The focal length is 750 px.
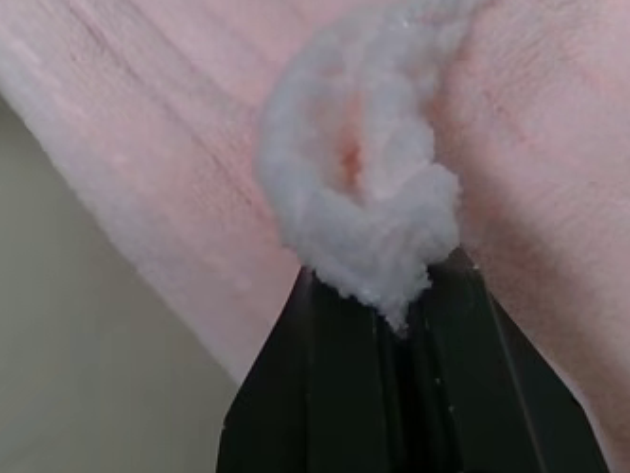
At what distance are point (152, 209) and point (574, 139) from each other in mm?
63

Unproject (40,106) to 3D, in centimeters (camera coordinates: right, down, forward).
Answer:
(-4.7, -2.2, 12.7)

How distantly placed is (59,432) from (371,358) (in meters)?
0.075

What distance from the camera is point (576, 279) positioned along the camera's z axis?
95mm

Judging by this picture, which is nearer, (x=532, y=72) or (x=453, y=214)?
(x=453, y=214)

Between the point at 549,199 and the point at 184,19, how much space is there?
0.242 feet

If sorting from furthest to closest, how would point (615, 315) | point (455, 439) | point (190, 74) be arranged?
point (190, 74)
point (615, 315)
point (455, 439)

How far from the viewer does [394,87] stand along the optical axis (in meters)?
0.096

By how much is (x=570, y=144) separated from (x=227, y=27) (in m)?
0.063

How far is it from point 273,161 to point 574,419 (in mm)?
43

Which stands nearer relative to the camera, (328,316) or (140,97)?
(328,316)

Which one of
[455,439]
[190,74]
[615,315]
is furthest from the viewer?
[190,74]

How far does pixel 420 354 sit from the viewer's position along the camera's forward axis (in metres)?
0.067

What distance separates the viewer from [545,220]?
99 mm

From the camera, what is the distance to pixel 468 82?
10.6 centimetres

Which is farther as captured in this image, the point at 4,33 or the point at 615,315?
the point at 4,33

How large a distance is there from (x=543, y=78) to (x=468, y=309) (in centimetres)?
5.2

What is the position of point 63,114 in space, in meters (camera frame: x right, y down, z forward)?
(-0.043, -0.021, 0.125)

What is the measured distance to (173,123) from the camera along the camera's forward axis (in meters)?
0.119

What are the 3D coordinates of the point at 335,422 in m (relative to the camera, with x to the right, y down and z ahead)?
(0.002, 0.015, 0.062)

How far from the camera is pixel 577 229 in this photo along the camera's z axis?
98mm

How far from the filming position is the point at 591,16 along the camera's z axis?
112 mm

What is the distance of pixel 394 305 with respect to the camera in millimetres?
70
